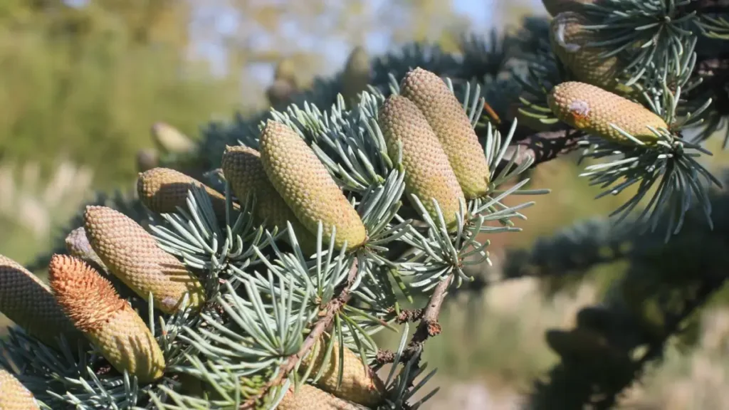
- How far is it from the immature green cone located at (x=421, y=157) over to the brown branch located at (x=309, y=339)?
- 2.5 inches.
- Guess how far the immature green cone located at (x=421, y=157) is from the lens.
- 11.7 inches.
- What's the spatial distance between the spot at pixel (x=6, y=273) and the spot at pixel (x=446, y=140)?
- 5.4 inches.
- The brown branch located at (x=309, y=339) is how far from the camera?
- 10.6 inches.
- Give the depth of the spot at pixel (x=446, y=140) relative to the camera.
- 12.2 inches.
